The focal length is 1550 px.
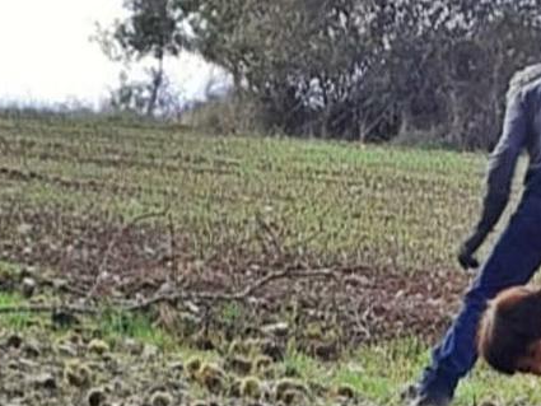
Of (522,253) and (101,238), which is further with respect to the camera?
(101,238)

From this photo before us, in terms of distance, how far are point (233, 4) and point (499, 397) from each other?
65.6ft

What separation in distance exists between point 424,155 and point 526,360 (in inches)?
638

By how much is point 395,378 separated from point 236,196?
6.90 metres

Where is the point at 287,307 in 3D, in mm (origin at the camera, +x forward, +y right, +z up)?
(7822, 83, -522)

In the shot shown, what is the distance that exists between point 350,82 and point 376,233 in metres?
12.2

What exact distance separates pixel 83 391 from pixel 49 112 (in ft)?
67.6

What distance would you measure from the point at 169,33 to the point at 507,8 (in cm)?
954

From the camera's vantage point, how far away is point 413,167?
17198mm

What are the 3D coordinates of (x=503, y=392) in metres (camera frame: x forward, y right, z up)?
(6.10, 0.92, -0.75)

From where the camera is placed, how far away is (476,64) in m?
22.0

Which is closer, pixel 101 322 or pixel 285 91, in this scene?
pixel 101 322

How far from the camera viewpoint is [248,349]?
6629mm

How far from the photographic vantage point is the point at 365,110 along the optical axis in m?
23.0

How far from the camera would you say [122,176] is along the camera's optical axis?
1465cm

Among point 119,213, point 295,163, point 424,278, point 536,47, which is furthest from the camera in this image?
point 536,47

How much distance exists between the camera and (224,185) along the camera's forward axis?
14118mm

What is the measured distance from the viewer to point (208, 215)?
11.6 meters

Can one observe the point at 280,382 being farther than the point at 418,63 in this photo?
No

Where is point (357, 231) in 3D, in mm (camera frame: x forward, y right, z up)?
(11036, 612, -198)

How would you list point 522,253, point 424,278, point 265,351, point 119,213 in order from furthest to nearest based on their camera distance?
point 119,213 > point 424,278 > point 265,351 > point 522,253

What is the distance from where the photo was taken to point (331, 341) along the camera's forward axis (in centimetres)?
702

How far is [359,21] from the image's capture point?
74.1ft
